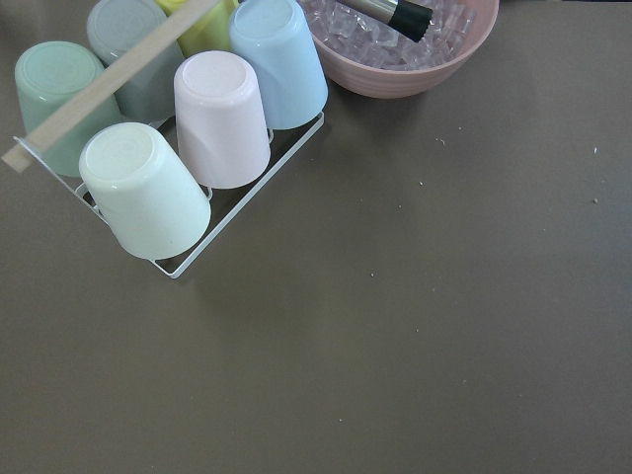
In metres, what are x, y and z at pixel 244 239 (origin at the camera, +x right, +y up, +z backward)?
(-0.070, 0.000, -0.445)

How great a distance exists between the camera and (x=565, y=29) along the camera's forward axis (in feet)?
1.768

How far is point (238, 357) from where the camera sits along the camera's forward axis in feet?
1.347

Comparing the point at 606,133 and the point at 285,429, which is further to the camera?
the point at 606,133

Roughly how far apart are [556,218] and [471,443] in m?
0.236

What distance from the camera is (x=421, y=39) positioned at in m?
0.437

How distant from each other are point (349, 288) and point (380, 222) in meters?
0.075

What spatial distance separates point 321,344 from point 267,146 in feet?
0.596

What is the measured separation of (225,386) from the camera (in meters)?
0.403

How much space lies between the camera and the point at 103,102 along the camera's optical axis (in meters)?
0.305

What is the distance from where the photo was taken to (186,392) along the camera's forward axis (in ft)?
1.313

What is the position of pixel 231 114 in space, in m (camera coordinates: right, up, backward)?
(-0.059, 0.087, -0.320)

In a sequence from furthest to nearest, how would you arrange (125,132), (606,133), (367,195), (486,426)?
1. (606,133)
2. (367,195)
3. (486,426)
4. (125,132)

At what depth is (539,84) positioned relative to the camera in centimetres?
51.3

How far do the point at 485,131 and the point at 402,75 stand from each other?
143mm

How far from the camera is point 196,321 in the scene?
1.375 feet

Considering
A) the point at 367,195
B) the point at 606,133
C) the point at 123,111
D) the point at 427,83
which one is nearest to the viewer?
the point at 123,111

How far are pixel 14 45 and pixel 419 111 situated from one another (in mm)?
449

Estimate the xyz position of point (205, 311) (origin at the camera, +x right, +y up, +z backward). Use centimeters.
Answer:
(-10.2, -6.6, -42.2)

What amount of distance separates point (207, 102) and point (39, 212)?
0.247 m

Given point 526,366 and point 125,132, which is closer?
point 125,132

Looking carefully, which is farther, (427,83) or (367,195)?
(367,195)

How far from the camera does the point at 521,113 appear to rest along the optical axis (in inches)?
19.72
